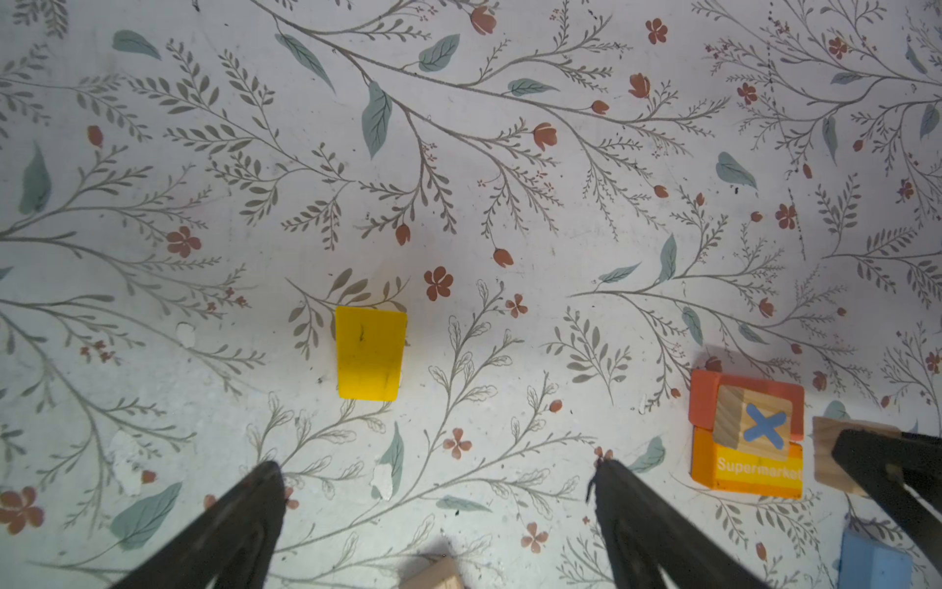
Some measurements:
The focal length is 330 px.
If a cloth were dragged sideways across the view toward the right, which would be the final one it met, the orange block seen at <704, 381> or the yellow block seen at <371, 332>?
Answer: the orange block
If the orange block seen at <704, 381> drifted to the right in the image, would it gain clearance from the yellow block seen at <371, 332>?
Answer: yes
Suppose you tipped the photo onto its side so its top edge faced right. Which of the plain wood block seen at <446, 569> or the yellow block seen at <371, 332> would sit nearer the right edge?
Answer: the yellow block
